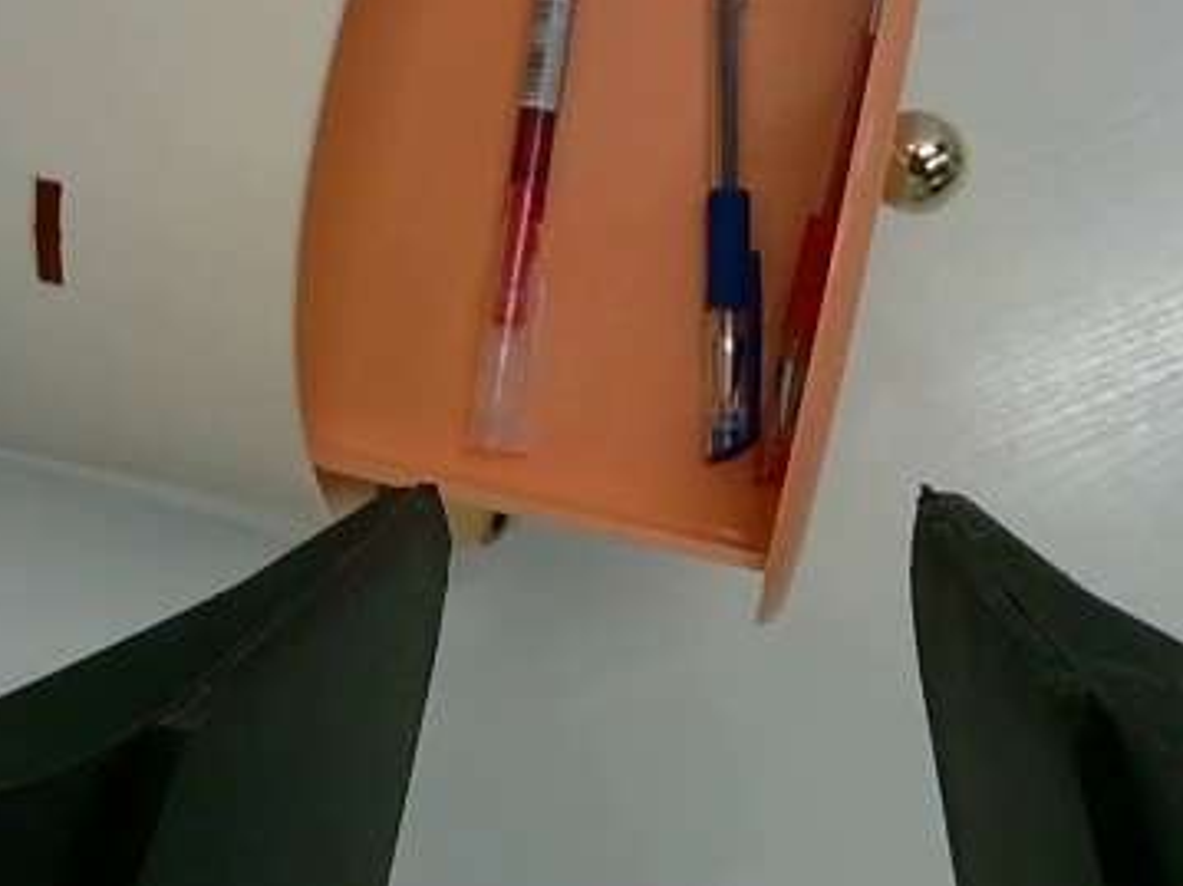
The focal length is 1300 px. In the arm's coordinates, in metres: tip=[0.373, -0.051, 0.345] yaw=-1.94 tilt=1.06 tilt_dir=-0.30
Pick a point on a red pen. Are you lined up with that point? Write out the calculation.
Red pen: pixel (519, 304)
Spot straight below the gripper: (765, 556)
Error right in the picture ≈ -0.060 m
Error up in the picture ≈ 0.060 m
Picture right, in the arm's axes = (cos(yaw), sin(yaw)) = (cos(-1.94), sin(-1.94)) = (-0.361, -0.933)
Picture up, in the arm's axes = (-sin(yaw), cos(yaw)) = (0.933, -0.361)
Move = error right · picture right + error up · picture up = -0.060 · (-0.361, -0.933) + 0.060 · (0.933, -0.361) = (0.078, 0.034) m
New position = tip + move = (0.373, -0.051) + (0.078, 0.034) = (0.451, -0.017) m
Length of the move = √(0.078² + 0.034²) = 0.085 m
Lined up (within 0.02 m)? 0.085 ≥ 0.02, so no
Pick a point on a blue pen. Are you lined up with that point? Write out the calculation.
Blue pen: pixel (729, 255)
Spot straight below the gripper: (765, 556)
Error right in the picture ≈ -0.009 m
Error up in the picture ≈ 0.070 m
Picture right, in the arm's axes = (cos(yaw), sin(yaw)) = (cos(-1.94), sin(-1.94)) = (-0.361, -0.933)
Picture up, in the arm's axes = (-sin(yaw), cos(yaw)) = (0.933, -0.361)
Move = error right · picture right + error up · picture up = -0.009 · (-0.361, -0.933) + 0.070 · (0.933, -0.361) = (0.069, -0.017) m
New position = tip + move = (0.373, -0.051) + (0.069, -0.017) = (0.442, -0.068) m
Length of the move = √(0.069² + (-0.017)²) = 0.071 m
Lined up (within 0.02 m)? 0.071 ≥ 0.02, so no
